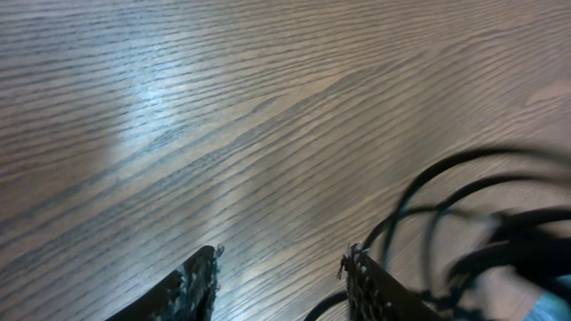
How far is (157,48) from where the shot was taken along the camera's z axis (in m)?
0.18

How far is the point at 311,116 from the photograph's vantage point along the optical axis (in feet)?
0.79

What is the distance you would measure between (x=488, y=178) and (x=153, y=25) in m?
0.46

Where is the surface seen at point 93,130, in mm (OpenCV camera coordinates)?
(-110, -17, 164)

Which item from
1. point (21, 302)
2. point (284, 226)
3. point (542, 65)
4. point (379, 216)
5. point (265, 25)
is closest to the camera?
point (21, 302)

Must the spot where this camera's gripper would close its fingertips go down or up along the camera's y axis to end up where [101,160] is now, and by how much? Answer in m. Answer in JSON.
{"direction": "up", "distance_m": 0.034}

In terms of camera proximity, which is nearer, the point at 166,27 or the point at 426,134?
the point at 166,27

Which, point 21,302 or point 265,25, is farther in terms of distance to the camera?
point 265,25

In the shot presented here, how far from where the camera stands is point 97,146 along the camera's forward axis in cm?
16.6

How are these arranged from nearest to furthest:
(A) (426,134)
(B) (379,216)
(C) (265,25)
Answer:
(C) (265,25), (B) (379,216), (A) (426,134)

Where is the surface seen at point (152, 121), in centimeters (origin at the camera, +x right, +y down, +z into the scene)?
(-8.3, -2.4, 17.9)

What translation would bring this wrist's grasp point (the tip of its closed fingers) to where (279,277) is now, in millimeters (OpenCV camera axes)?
(-5, 65, 148)

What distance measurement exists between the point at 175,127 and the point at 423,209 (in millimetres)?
289

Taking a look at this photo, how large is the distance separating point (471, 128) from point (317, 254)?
0.899 feet

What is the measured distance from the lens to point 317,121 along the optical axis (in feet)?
0.80

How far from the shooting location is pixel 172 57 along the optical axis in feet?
0.59

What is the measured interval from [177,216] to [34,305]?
86 millimetres

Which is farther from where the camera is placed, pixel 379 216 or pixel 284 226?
pixel 379 216

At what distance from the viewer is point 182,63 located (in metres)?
0.18

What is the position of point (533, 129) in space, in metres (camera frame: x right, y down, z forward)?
(0.414, -0.052, 0.479)

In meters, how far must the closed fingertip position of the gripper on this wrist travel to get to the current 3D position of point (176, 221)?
0.12

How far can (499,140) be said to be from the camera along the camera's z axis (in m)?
0.42

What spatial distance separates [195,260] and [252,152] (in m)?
0.14

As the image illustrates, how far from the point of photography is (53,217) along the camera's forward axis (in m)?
0.16

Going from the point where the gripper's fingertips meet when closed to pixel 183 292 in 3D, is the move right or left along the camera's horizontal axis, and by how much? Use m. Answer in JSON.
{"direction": "left", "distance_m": 0.023}

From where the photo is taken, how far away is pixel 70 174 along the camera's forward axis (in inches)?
6.32

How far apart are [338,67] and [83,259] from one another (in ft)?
0.75
